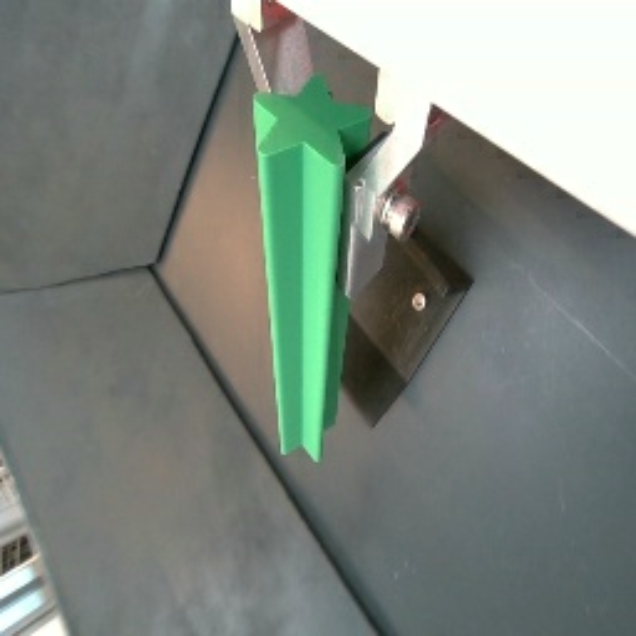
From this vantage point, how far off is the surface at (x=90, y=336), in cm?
44.3 centimeters
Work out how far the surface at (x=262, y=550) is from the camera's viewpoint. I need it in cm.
36.0 centimeters
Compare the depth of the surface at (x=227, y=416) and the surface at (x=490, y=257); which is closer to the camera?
the surface at (x=490, y=257)
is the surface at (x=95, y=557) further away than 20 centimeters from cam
yes
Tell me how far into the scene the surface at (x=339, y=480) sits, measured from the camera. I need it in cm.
35.5 centimeters
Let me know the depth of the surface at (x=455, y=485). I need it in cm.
29.8 centimeters
